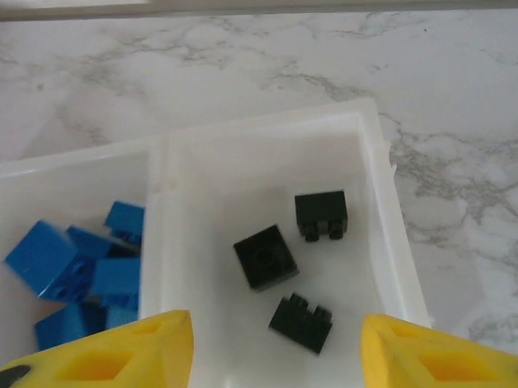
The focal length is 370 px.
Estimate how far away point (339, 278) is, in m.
0.240
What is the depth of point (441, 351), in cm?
7.0
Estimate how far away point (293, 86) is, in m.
0.311
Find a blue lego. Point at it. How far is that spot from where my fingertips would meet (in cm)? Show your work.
Where the fingertips would meet: pixel (276, 331), depth ~ 9.3 cm
Blue lego: pixel (46, 259), depth ~ 21.1 cm
Forward = object depth - fingertip depth = 21.1 - 9.3 = 11.8 cm
Right of the fingertips ~ -13.3 cm
Down from the fingertips ~ 0.4 cm
Total distance = sqrt(forward**2 + right**2 + down**2) = sqrt(11.8**2 + (-13.3)**2 + 0.4**2) = 17.8 cm
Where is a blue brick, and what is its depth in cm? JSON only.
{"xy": [98, 247], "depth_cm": 24.2}
